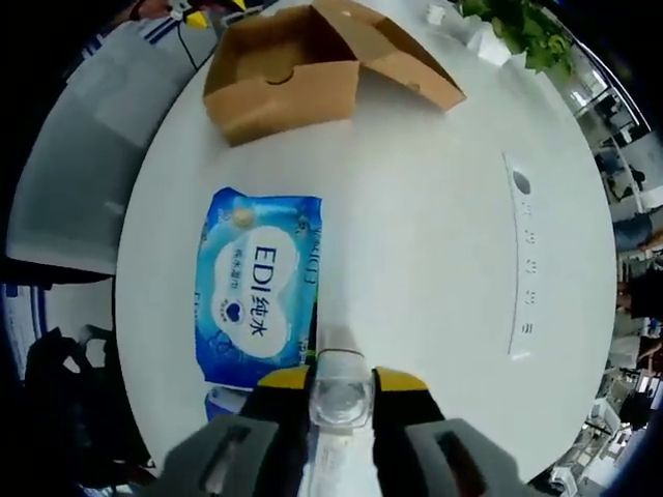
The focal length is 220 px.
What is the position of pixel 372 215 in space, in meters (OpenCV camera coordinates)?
(0.031, -0.050, 0.213)

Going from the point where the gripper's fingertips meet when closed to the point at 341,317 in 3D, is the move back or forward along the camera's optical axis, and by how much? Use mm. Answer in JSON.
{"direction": "forward", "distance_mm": 75}

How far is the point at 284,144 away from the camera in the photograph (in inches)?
8.57

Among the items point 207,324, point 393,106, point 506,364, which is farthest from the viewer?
point 393,106

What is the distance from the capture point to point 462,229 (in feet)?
0.71

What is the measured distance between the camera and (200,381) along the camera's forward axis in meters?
0.19

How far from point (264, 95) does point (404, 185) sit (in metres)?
0.17

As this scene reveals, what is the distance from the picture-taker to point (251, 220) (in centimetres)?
17.0

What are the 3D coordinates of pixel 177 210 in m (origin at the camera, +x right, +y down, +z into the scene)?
(-0.198, -0.068, 0.204)

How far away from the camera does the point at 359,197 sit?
0.21 metres

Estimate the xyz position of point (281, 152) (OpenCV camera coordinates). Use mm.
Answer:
(-68, -129, 216)

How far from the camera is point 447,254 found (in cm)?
21.2

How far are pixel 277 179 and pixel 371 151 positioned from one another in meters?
0.11

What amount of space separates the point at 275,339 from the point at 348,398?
9.6 cm

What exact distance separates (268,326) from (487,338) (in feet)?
0.78

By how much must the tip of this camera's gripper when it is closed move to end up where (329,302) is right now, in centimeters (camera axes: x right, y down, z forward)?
(-2.2, -2.1, 7.5)

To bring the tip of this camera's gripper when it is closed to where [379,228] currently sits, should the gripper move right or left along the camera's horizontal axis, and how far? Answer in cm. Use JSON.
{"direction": "right", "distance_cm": 2.7}

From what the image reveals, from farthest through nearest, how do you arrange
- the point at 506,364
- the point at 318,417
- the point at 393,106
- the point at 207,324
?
the point at 393,106, the point at 506,364, the point at 207,324, the point at 318,417

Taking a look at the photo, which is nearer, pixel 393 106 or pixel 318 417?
pixel 318 417

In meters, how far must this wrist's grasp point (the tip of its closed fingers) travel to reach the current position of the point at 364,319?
0.08

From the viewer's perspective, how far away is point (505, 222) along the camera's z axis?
0.721ft

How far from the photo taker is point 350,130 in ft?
0.73

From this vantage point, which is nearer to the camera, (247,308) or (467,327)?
(247,308)

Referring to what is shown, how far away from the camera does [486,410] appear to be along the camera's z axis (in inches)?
7.70

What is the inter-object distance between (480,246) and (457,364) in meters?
0.14

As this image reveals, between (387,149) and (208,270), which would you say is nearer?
(208,270)

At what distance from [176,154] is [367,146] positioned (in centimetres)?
26.2
